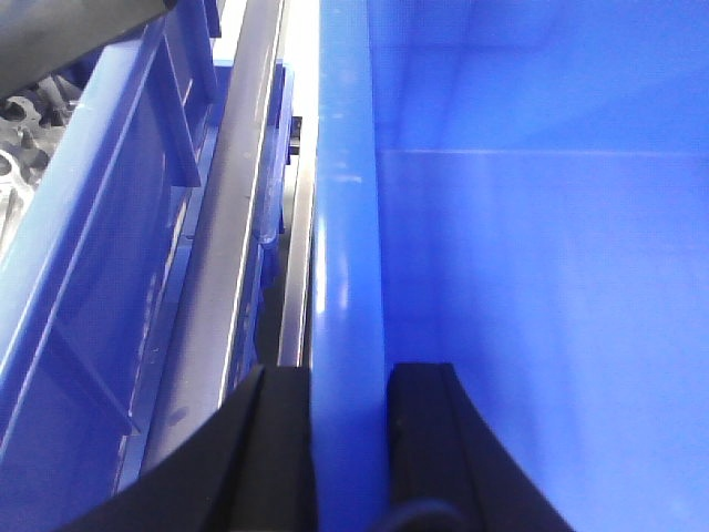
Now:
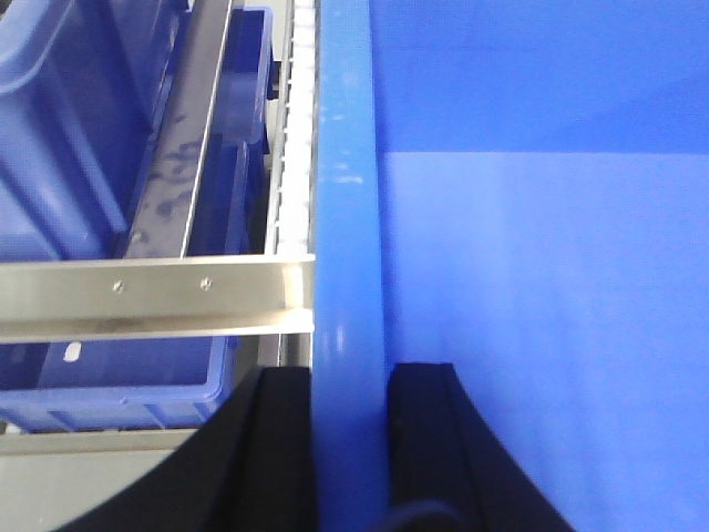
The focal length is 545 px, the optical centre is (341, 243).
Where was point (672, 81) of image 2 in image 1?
[702, 84]
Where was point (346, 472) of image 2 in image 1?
moved
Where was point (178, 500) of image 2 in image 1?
on the gripper
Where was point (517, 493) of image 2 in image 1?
on the gripper
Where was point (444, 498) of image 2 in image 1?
on the gripper
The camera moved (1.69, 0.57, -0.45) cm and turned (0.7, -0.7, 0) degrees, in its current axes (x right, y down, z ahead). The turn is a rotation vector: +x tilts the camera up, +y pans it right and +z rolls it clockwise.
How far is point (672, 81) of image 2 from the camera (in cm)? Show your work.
Same point in image 1: (702, 84)
Lens distortion: small
With the camera's turn undone = (702, 84) rotated by (-0.7, 0.7, 0) degrees = (710, 90)
Disparity in x = 710 − 672 = 38 px
Pixels from centre = 710 − 341 = 369 px
Depth = (focal length × move right − pixels from centre × move ahead) ÷ disparity = (545 × 1.69 − 369 × (-0.45)) ÷ 38 = (921.05 − (-166.05)) ÷ 38 = 1087.1 ÷ 38 = 28.6 cm
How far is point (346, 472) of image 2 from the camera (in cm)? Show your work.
Same point in image 1: it moved, so can't triangulate
Depth ≈ 9.2 cm
